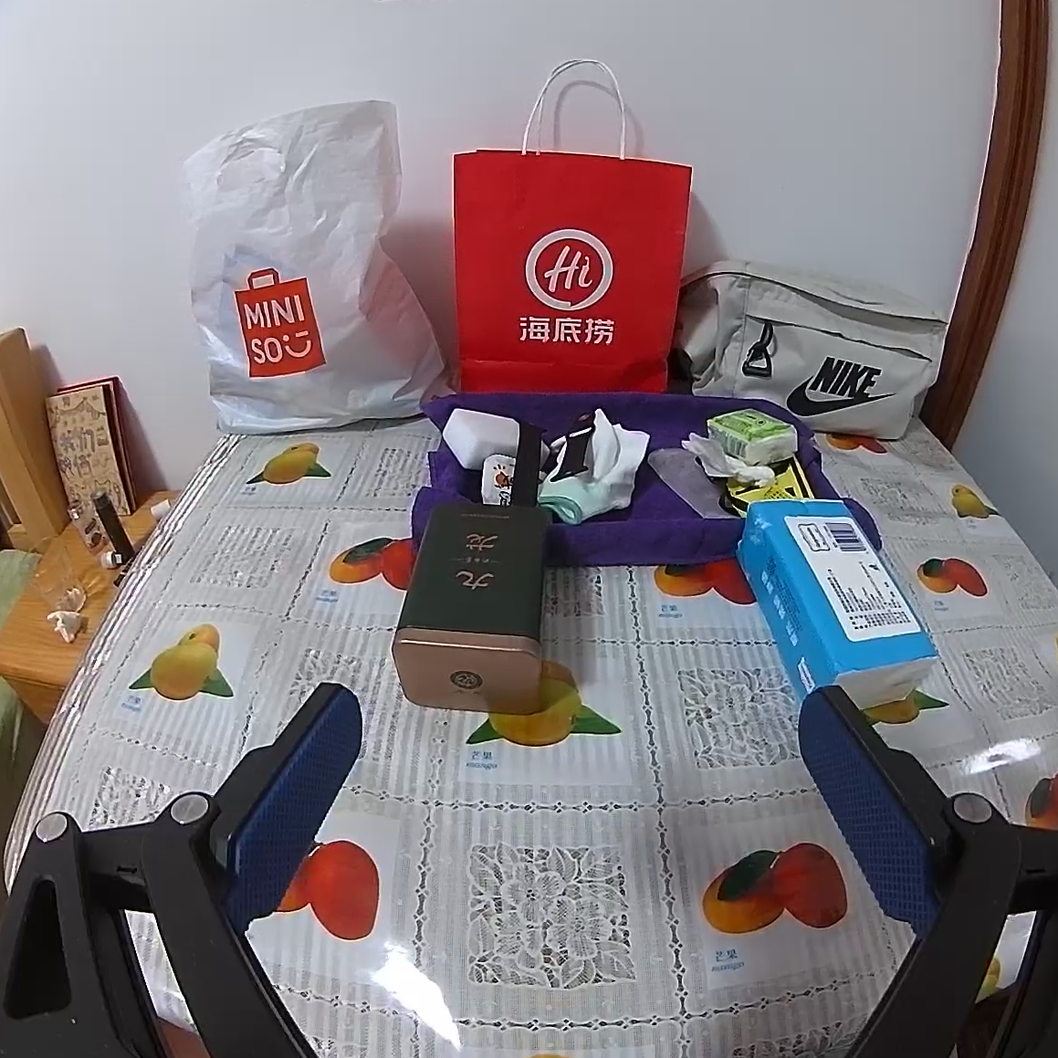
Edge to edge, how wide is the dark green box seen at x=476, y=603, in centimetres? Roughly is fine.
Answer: 8
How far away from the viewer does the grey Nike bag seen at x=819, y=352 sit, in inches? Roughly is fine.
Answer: 22
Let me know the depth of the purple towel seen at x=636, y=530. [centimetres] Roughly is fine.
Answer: 40
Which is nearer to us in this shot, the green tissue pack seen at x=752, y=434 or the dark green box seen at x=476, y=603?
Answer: dark green box
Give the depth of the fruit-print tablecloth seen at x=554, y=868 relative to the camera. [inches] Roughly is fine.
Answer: 10
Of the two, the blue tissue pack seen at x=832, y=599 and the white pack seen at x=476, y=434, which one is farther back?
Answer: white pack
